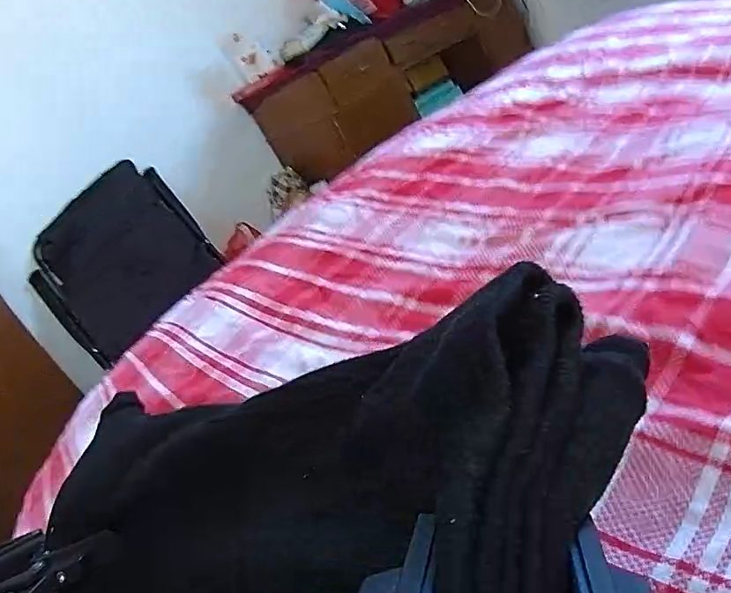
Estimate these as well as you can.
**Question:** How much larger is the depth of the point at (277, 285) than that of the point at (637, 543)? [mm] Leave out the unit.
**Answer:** 361

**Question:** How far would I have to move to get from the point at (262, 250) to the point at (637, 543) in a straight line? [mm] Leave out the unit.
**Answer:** 524

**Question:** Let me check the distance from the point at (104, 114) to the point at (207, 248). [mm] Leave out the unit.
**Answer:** 729

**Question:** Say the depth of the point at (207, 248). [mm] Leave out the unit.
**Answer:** 2004

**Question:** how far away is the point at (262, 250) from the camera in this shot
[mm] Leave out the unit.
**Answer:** 617

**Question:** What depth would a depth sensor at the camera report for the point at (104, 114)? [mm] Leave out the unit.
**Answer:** 1905

